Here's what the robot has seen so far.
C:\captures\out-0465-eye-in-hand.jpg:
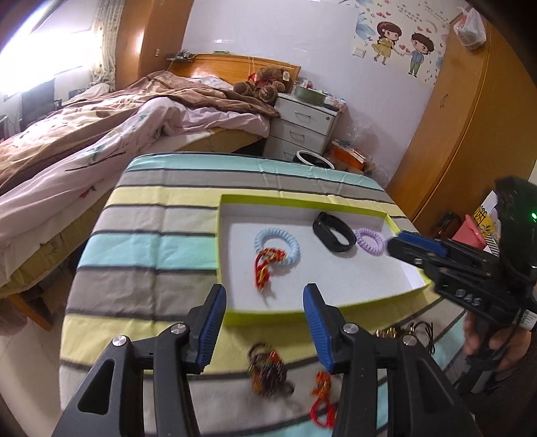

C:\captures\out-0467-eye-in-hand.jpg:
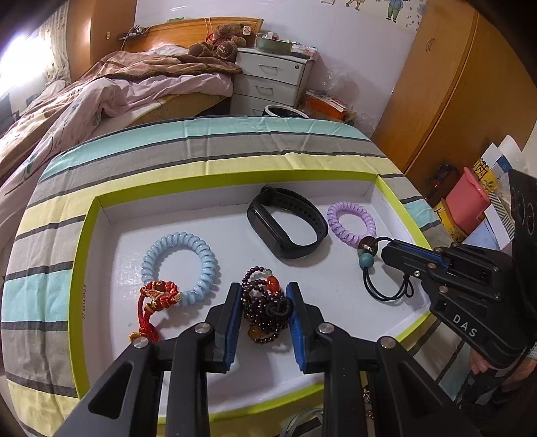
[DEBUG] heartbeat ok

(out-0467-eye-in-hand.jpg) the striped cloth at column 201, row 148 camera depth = 22 centimetres
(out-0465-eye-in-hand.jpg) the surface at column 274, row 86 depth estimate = 109 centimetres
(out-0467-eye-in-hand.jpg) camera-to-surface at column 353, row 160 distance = 27 centimetres
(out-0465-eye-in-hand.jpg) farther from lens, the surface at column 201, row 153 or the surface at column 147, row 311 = the surface at column 201, row 153
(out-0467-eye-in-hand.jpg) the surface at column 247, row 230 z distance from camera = 16 centimetres
